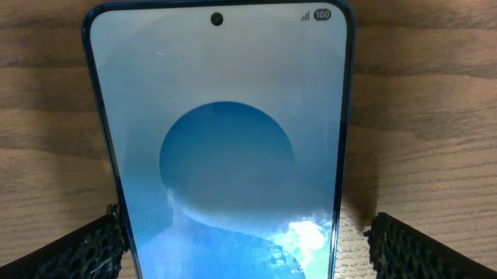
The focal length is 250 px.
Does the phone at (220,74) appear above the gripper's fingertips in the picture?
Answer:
yes
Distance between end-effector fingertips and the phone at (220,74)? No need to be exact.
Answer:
0.06 m
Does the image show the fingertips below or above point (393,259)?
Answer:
above
